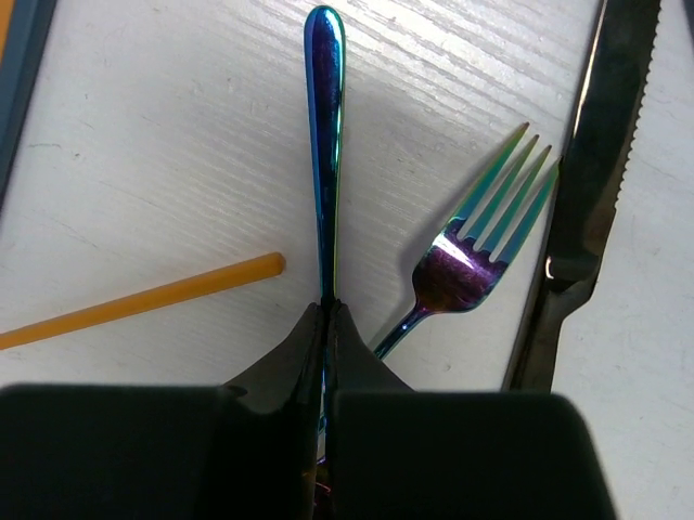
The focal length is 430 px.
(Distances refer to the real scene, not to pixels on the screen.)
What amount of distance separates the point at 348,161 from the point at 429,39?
0.133 ft

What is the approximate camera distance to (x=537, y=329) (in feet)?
0.478

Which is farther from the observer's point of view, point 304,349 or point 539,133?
point 539,133

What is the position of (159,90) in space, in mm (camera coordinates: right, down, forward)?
(-55, -52, 124)

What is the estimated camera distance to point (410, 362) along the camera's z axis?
0.156m

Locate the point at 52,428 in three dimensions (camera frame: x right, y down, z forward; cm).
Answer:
(-2.2, 1.2, 3.2)

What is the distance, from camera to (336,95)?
0.122 metres

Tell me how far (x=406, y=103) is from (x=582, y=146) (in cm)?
5.4

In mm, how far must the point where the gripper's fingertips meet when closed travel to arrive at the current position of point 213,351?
46

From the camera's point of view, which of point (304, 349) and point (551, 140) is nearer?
point (304, 349)

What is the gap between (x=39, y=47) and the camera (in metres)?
0.119

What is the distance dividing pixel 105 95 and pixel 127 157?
18 mm

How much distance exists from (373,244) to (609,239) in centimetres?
7.7

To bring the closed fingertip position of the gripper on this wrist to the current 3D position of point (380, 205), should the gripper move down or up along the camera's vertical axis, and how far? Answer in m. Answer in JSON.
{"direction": "up", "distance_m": 0.036}

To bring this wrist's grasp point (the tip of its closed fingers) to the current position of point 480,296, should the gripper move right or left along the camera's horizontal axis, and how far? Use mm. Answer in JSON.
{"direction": "right", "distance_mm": 47}

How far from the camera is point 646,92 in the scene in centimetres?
12.0

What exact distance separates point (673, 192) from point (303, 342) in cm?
12.3

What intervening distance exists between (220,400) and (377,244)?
0.107 m

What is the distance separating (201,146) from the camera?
0.129m

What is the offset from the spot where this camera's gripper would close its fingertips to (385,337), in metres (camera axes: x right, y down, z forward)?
(0.020, 0.009, 0.002)

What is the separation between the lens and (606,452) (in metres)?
0.169

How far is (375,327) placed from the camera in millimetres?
151

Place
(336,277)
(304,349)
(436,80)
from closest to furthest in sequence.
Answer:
1. (304,349)
2. (436,80)
3. (336,277)

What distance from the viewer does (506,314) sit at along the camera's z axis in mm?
147

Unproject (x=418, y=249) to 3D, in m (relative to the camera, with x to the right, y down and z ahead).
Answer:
(0.023, -0.006, 0.139)

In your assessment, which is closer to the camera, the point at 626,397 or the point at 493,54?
the point at 493,54

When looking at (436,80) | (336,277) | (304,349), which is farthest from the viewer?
(336,277)
